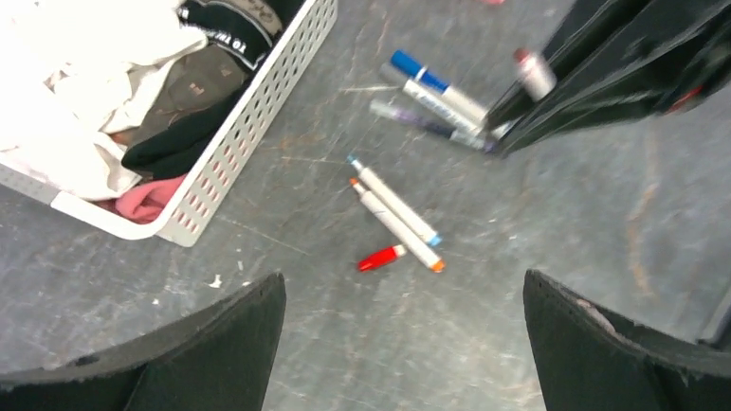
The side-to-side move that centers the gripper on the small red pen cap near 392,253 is 1 centimetre to the left.
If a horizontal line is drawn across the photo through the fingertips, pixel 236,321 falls below it.
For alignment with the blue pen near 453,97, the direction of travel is right.
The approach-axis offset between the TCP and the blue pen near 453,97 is 27 centimetres.
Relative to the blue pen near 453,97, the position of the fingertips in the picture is lower.
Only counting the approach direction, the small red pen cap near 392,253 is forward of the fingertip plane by 12 centimetres.
